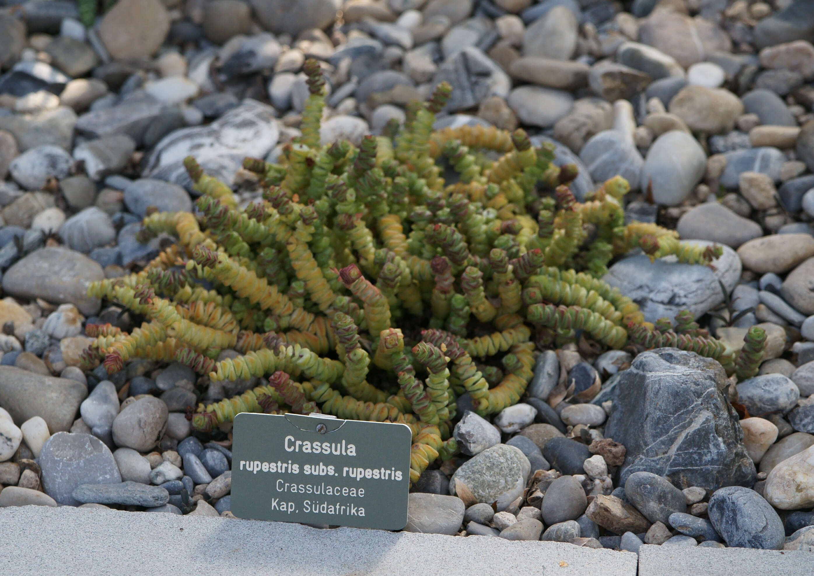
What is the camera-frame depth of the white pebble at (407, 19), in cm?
415.2
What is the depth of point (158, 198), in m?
3.13
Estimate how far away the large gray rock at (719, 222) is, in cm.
288.9
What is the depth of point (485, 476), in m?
2.05
